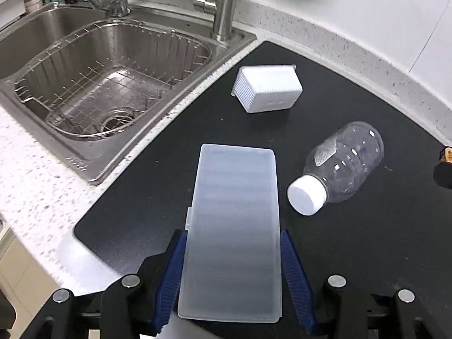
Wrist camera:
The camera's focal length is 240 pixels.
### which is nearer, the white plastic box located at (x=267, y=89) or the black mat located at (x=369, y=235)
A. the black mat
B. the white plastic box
A.

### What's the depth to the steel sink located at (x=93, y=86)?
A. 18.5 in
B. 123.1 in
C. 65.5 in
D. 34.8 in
A.

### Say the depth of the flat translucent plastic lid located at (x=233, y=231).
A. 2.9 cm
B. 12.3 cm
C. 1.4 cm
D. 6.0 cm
B.

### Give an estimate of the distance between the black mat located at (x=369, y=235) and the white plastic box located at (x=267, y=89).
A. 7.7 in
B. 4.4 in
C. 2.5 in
A.

